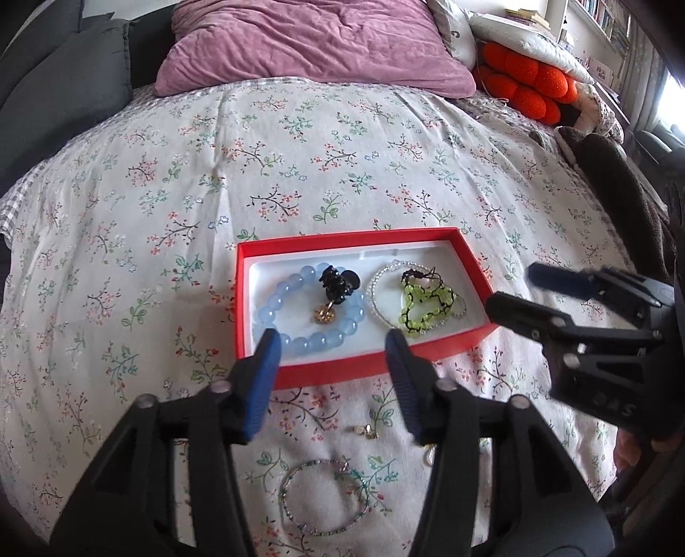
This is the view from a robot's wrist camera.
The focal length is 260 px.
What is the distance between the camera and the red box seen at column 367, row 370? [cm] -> 17.0 cm
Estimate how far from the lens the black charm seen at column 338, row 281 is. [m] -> 0.166 m
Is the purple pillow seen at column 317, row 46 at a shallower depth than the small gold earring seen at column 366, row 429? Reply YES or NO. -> NO
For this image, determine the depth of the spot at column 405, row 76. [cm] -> 49.2 cm
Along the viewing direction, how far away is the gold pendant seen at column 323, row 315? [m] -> 0.170 m
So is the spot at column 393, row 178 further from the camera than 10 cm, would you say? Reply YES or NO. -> YES
